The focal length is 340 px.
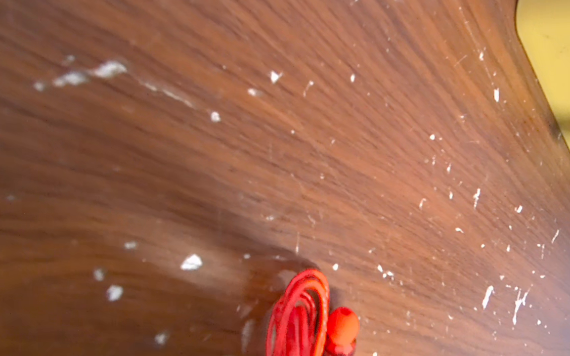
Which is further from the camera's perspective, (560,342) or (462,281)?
(560,342)

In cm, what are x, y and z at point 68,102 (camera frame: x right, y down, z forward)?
(-4.3, -1.4, 7.3)

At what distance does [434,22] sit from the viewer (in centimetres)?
13.1

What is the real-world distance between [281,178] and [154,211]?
0.119 ft

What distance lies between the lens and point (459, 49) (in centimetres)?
14.3

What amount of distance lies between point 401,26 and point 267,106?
62 millimetres

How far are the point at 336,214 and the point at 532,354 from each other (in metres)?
0.273

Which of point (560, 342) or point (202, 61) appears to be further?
point (560, 342)

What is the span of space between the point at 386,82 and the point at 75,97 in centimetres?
9.4

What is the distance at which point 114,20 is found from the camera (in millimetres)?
75

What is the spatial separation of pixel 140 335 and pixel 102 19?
0.067 meters

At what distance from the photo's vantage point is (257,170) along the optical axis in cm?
9.8

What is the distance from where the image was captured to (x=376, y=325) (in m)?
0.141

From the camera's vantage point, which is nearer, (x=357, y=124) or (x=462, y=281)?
(x=357, y=124)

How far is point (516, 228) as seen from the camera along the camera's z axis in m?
0.207

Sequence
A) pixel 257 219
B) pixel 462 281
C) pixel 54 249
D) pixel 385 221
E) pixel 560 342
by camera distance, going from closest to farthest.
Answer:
pixel 54 249 → pixel 257 219 → pixel 385 221 → pixel 462 281 → pixel 560 342

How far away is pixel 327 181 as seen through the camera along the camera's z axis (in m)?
0.113

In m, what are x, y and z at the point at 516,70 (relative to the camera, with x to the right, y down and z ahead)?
(0.125, -0.054, 0.175)

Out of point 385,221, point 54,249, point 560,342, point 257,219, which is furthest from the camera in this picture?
point 560,342

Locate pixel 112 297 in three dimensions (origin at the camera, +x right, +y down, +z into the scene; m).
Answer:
(-0.039, 0.026, 0.082)

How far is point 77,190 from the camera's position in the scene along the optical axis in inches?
2.98

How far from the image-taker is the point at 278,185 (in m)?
0.103

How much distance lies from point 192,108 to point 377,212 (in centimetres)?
7.8
